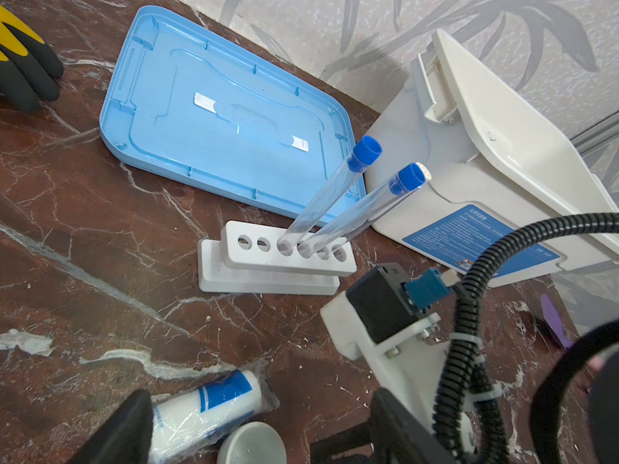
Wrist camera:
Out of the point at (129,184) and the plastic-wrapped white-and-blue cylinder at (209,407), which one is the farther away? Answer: point at (129,184)
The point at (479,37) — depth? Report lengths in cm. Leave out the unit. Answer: 60.3
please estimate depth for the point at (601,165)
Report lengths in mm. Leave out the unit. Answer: 798
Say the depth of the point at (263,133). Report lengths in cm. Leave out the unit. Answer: 40.3
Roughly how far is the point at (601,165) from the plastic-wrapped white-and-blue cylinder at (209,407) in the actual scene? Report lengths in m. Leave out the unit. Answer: 0.955
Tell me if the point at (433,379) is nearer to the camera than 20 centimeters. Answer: Yes.
